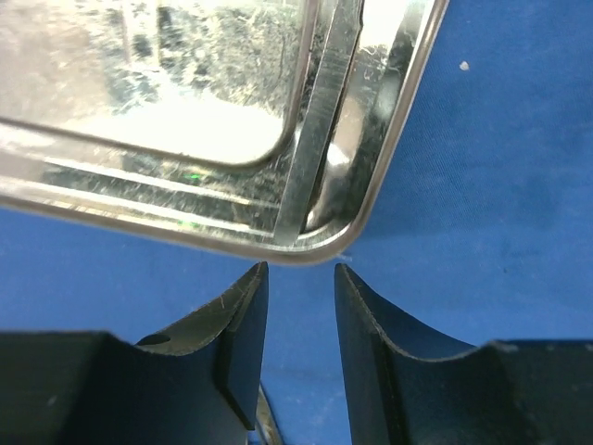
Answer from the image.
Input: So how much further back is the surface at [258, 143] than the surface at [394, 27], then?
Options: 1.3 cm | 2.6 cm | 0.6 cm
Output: 2.6 cm
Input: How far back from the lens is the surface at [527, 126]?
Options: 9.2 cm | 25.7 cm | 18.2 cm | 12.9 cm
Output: 12.9 cm
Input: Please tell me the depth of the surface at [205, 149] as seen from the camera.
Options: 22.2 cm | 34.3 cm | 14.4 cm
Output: 14.4 cm
